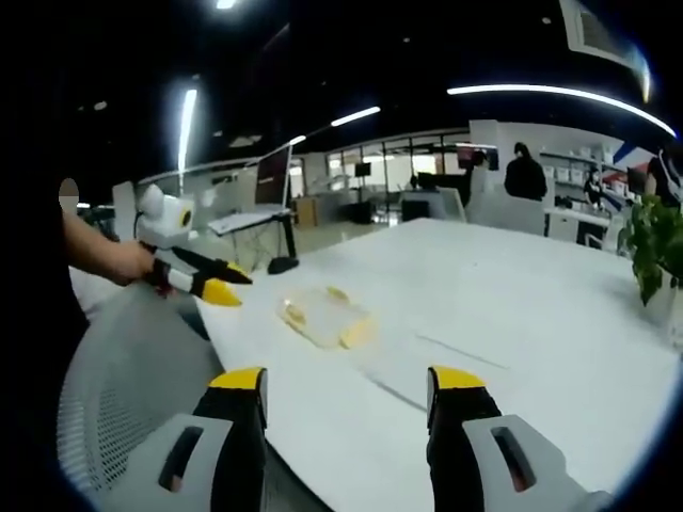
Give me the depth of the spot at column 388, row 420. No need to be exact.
19 centimeters.

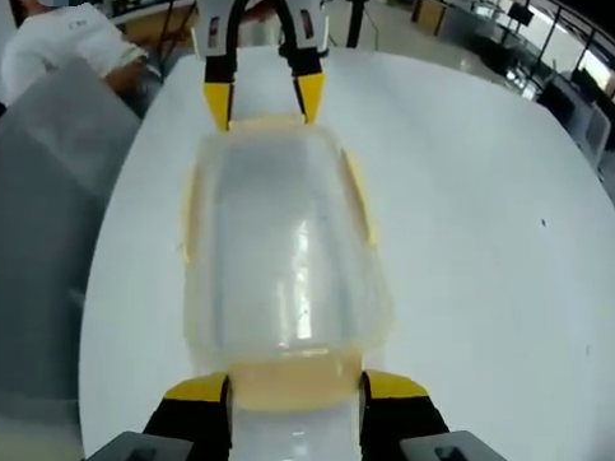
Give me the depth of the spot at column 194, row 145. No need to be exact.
30 centimeters.

